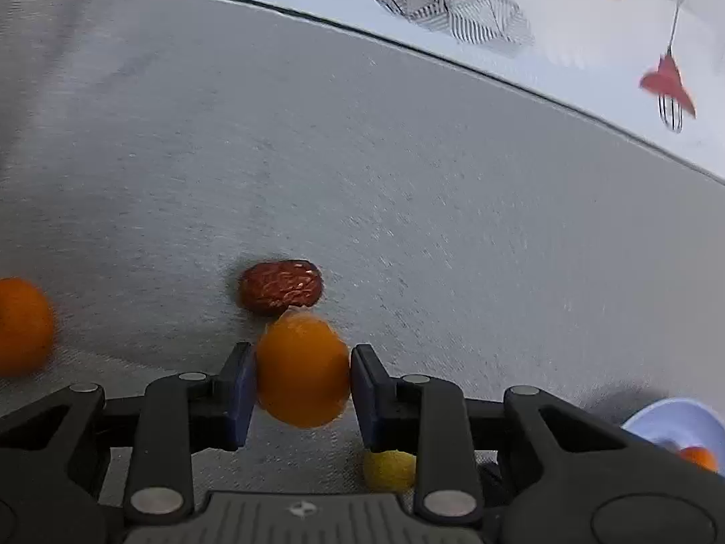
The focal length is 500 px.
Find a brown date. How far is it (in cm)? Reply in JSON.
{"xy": [281, 285], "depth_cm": 19.3}
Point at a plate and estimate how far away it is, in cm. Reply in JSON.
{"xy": [683, 424], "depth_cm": 21.2}
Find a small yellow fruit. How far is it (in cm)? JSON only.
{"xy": [387, 468], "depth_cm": 17.0}
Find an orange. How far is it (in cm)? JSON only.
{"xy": [301, 369], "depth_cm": 14.1}
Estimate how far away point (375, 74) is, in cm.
27.0
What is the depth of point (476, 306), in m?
0.23
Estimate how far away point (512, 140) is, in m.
0.28
